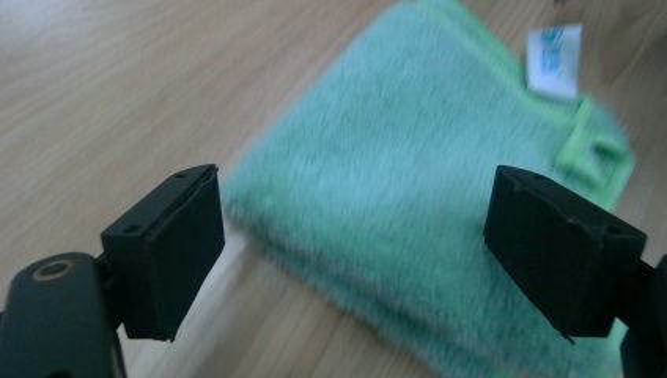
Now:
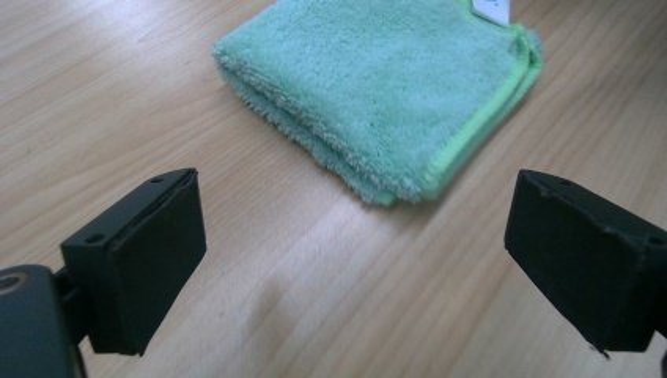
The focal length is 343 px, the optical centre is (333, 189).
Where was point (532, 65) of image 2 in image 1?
moved
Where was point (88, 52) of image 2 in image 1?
out of view
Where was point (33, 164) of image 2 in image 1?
out of view
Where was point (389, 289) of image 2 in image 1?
[249, 295]
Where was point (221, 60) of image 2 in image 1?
moved
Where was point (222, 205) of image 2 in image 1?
[43, 220]
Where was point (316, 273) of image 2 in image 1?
hidden
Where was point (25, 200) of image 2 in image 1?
out of view
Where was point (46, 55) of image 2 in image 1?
out of view
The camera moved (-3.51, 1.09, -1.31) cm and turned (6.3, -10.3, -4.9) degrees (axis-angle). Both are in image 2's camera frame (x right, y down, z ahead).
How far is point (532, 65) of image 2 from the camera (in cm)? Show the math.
Match in image 1: it moved, so can't triangulate
Estimated depth ≈ 17.8 cm
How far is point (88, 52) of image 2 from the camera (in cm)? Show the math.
Match in image 1: out of view, so can't triangulate
Estimated depth ≈ 20.2 cm
